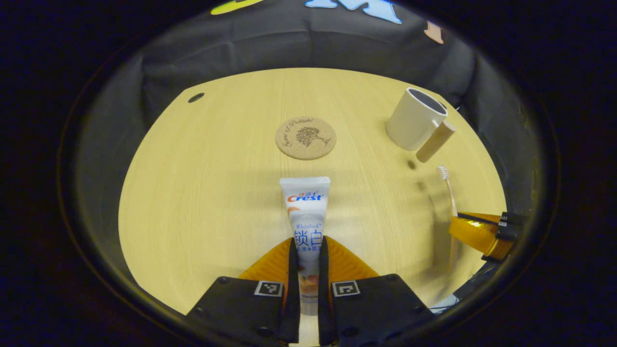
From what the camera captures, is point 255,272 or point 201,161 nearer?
point 255,272

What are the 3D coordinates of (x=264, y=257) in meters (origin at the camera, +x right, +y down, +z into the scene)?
(-0.035, 0.073, 0.105)

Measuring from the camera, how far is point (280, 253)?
0.113 m

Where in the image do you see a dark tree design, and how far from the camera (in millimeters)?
(305, 138), 218 millimeters

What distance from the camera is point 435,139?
0.148 metres

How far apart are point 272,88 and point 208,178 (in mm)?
269

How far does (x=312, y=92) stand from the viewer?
29.3cm

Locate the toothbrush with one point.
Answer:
(448, 188)

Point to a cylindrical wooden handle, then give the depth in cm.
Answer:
(436, 142), 14.9 cm

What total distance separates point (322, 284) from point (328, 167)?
0.157 m

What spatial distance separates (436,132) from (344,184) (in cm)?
15.3

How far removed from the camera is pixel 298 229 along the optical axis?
0.133m

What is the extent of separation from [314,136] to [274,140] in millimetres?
60

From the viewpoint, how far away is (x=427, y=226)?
0.542 ft

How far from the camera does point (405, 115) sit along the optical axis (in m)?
0.186

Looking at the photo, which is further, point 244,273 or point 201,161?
point 201,161

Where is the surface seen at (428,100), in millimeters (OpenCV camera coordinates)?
(204, -148, 172)

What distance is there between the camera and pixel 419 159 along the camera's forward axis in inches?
7.61

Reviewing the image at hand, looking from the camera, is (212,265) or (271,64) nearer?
(212,265)

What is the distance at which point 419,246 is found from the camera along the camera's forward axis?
15.2 centimetres

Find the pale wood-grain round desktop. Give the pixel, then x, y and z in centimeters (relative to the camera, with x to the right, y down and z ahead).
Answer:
(202,193), at (-14.4, 2.5, 17.3)
